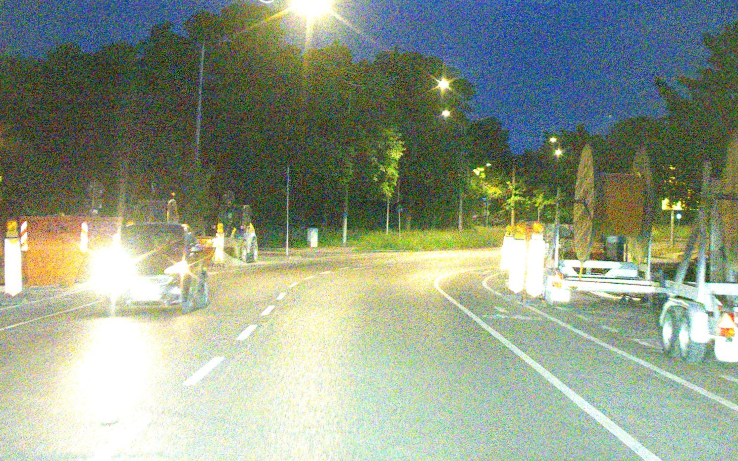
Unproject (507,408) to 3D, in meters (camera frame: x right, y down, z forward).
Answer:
(1.14, 1.46, 13.98)

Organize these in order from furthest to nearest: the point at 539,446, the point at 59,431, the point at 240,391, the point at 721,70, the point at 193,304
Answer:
the point at 721,70 > the point at 193,304 > the point at 240,391 > the point at 59,431 > the point at 539,446

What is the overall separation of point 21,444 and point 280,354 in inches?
282

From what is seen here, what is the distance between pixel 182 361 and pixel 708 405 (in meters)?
5.80

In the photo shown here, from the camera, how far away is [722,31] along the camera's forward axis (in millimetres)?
68999

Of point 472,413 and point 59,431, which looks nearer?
point 59,431

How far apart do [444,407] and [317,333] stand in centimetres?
830

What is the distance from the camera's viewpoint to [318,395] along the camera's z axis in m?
14.6

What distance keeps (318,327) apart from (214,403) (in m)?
9.00

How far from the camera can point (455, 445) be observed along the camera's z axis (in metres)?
11.6

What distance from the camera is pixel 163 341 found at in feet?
67.0

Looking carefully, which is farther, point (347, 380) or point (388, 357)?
point (388, 357)

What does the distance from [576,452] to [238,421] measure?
280 cm

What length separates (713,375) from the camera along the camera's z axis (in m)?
17.9

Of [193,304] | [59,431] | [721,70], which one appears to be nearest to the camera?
[59,431]

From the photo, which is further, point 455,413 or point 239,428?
point 455,413

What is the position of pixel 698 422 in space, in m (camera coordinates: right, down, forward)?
(2.61, 1.51, 13.48)

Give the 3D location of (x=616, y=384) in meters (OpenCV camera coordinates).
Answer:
(2.37, 1.47, 16.27)

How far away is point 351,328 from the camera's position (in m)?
23.1

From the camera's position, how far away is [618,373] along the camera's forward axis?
1746 cm

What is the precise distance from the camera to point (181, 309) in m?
27.2

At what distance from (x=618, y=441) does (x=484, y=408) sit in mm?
2140

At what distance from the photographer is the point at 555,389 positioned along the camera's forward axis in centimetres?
1547
